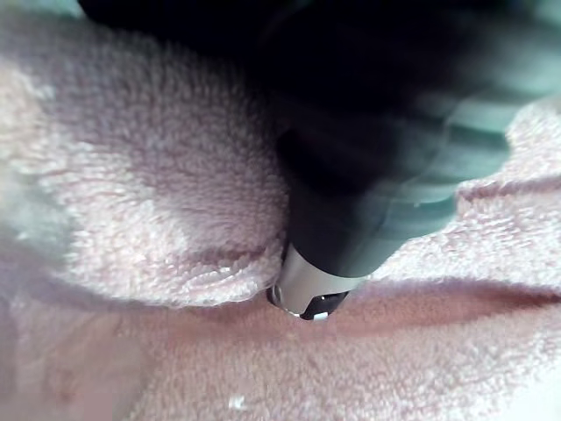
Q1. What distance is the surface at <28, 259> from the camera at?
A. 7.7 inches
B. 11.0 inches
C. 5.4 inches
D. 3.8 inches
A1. C.

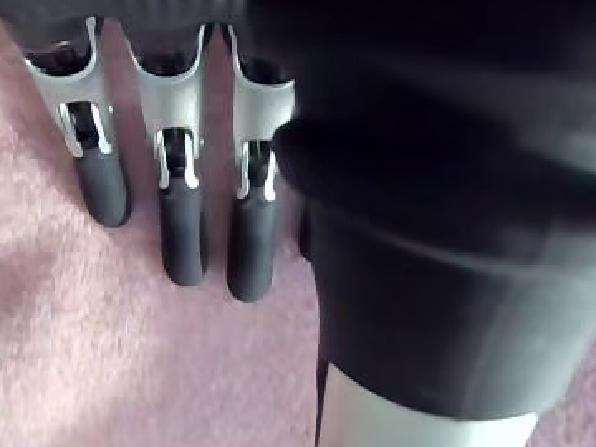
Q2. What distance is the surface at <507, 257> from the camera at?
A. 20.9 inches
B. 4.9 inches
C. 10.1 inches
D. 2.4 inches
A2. D.

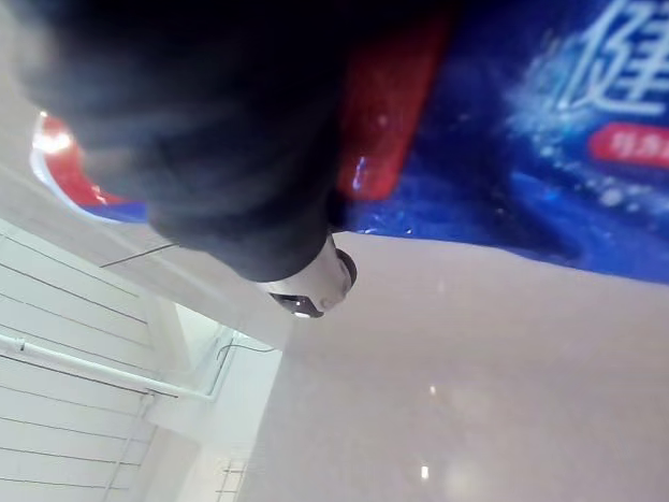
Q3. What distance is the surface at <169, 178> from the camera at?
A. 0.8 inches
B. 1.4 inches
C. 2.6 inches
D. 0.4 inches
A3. C.

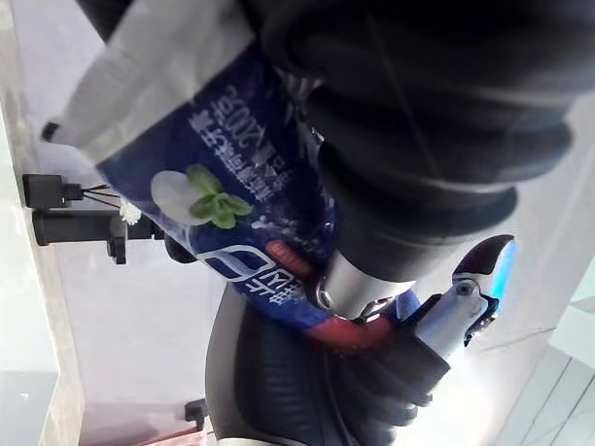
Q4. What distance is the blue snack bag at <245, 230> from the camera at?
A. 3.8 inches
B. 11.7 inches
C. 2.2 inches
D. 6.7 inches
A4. A.

